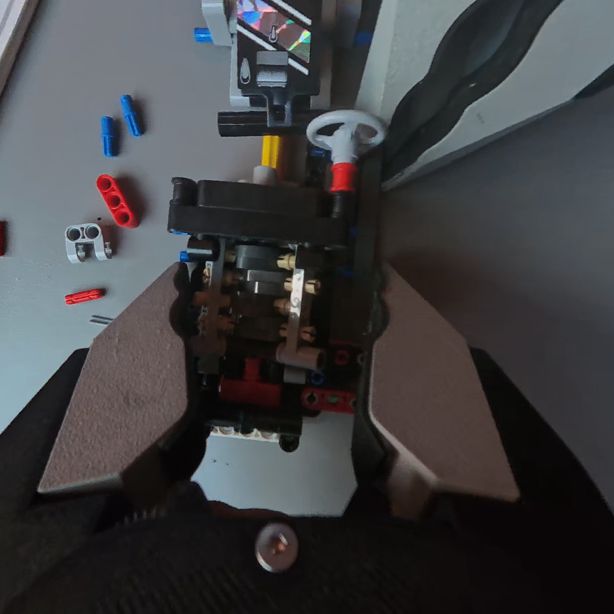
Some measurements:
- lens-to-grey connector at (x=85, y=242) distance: 14.2 cm
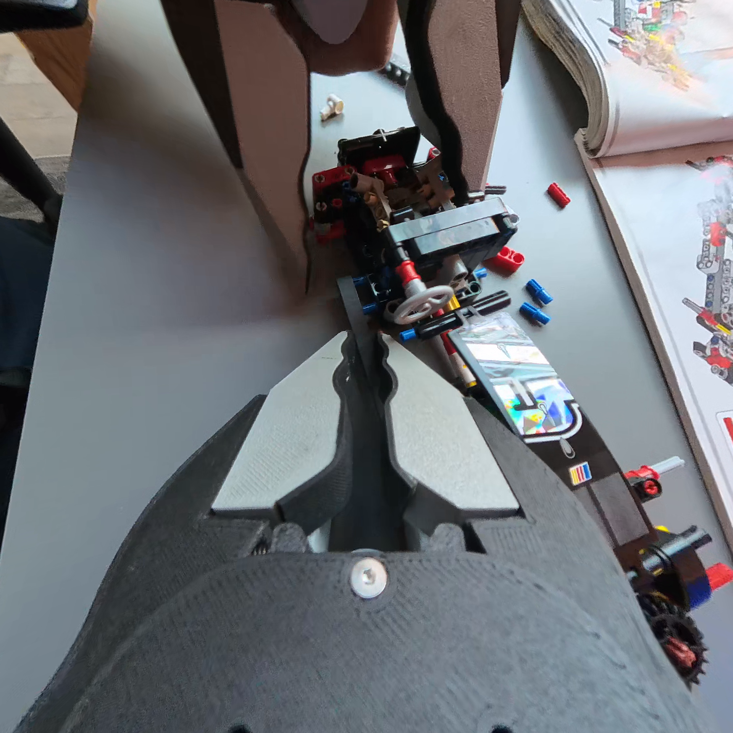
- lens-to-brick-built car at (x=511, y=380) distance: 10.5 cm
